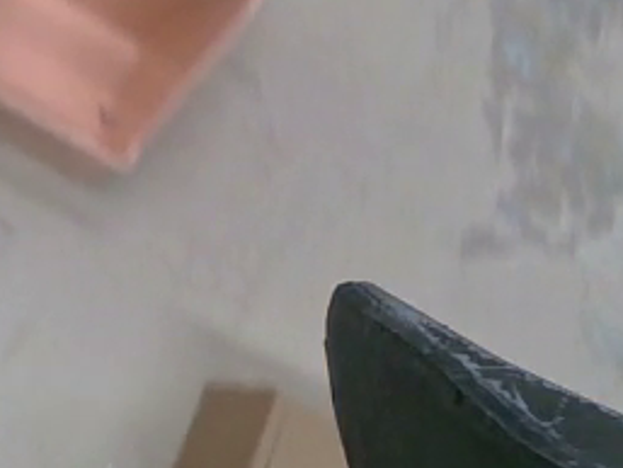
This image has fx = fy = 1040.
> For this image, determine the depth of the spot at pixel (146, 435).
37.9 cm.
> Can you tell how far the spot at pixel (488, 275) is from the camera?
47.4 cm.
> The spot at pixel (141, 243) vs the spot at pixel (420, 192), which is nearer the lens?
The spot at pixel (141, 243).
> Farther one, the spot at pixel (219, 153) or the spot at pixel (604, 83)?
The spot at pixel (604, 83).
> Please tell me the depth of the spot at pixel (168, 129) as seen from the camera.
39.4 cm.
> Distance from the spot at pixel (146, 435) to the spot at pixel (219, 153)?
10.9 cm.
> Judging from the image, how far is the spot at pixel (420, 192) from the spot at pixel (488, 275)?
4.7 cm.
